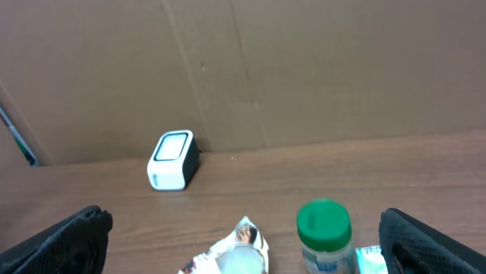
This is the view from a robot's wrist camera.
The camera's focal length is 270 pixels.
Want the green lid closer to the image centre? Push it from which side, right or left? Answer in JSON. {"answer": "right"}
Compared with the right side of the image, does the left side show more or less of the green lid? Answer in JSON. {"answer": "less"}
